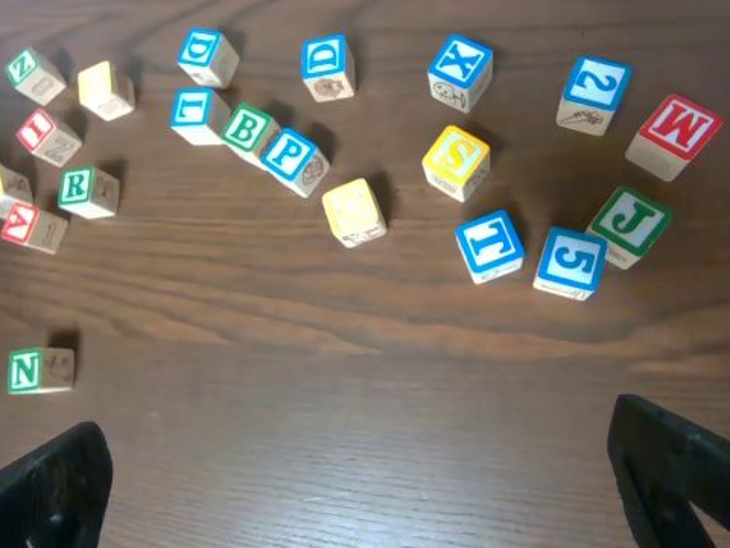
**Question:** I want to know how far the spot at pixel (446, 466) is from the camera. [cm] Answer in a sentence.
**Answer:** The camera is separated from the spot at pixel (446, 466) by 28.9cm.

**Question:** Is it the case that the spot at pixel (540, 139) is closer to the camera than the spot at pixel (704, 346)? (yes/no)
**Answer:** No

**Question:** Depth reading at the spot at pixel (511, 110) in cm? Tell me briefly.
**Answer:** The spot at pixel (511, 110) is at a depth of 32.5cm.

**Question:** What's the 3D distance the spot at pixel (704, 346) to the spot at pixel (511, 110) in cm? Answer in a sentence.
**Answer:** Measured point to point, the spot at pixel (704, 346) and the spot at pixel (511, 110) are 17.8cm apart.

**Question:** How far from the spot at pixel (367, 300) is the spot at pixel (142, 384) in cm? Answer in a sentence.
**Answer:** The straight-line distance between the spot at pixel (142, 384) and the spot at pixel (367, 300) is 17.4cm.

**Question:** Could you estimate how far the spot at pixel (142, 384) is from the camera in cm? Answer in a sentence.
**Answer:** As far as I can tell, the spot at pixel (142, 384) is 34.6cm from the camera.

